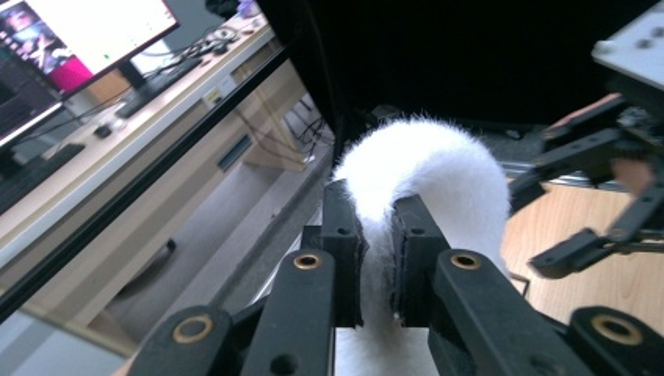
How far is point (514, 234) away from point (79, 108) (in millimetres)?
1908

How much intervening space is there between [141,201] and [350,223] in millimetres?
1444

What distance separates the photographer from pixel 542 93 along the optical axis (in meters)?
1.258

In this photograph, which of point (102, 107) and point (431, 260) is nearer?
point (431, 260)

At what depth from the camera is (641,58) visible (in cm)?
16.5

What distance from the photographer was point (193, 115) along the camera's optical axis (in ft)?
4.541

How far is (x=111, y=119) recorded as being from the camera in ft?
4.642

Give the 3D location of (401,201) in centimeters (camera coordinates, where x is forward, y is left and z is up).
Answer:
(9.8, -2.0, -0.4)

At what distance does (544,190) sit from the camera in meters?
0.238

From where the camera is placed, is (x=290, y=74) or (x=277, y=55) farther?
(x=290, y=74)

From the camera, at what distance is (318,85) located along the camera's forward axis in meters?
1.525

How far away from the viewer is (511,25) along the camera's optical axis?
115.0cm

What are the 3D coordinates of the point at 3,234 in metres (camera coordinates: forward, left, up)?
(1.038, 1.009, -0.141)

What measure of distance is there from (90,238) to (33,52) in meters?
0.885

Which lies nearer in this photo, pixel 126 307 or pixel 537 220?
pixel 537 220

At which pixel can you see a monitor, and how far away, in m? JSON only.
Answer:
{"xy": [71, 39], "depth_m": 1.344}

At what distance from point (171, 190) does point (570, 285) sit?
4.509 feet

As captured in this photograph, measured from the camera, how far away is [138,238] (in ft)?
4.383
